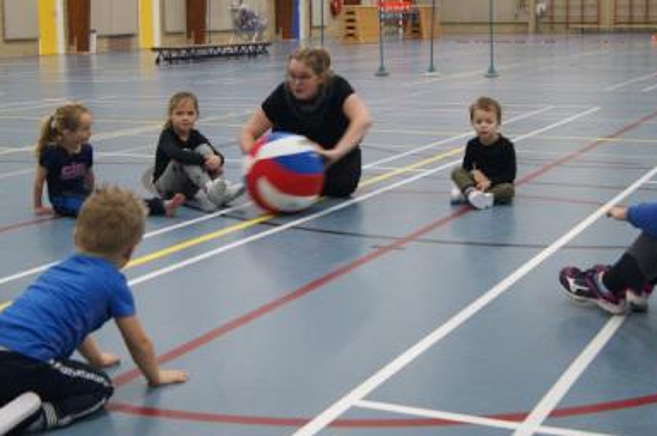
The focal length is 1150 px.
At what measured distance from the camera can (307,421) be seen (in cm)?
421

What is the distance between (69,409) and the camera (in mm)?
4192

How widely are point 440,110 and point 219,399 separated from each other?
11933 millimetres

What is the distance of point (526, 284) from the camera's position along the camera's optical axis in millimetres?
6155

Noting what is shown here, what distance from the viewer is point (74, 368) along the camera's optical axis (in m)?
4.22

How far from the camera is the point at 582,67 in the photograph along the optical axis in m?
25.7

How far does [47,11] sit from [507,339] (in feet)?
105

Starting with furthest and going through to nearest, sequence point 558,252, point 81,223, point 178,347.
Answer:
point 558,252 → point 178,347 → point 81,223

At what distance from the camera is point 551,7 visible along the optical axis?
51133 millimetres

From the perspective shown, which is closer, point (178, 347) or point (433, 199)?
point (178, 347)

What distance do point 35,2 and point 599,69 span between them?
17.1m

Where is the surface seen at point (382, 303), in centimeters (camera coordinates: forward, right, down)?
(584, 27, 43)

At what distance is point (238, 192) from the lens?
8685 mm

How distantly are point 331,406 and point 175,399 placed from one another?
0.61 metres

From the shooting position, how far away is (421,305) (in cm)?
579

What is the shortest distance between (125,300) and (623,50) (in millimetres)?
31935

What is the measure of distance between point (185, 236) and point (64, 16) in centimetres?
2930

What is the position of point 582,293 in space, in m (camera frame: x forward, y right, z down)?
(5.67, 1.25, 0.37)

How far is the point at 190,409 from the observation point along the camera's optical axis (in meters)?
4.35

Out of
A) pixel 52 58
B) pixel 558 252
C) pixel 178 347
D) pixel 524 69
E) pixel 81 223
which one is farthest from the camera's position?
pixel 52 58

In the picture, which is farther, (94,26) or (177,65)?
(94,26)

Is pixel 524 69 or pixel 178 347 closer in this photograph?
pixel 178 347

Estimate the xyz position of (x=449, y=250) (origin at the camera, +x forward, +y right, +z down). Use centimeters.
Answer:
(701, 74, 20)
